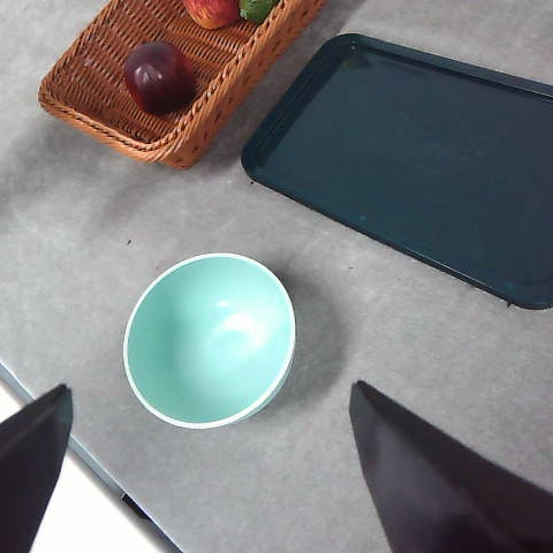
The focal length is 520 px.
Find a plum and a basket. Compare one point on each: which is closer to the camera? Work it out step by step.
Plum: at (158, 74), depth ≈ 46.5 cm
Basket: at (213, 86), depth ≈ 42.2 cm
Comparison: 42.2 < 46.5
Closer to the camera: basket
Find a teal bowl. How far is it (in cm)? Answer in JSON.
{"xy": [211, 338], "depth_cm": 39.0}
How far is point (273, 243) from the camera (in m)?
0.415
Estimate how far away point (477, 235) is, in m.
0.355
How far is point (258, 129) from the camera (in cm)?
45.9
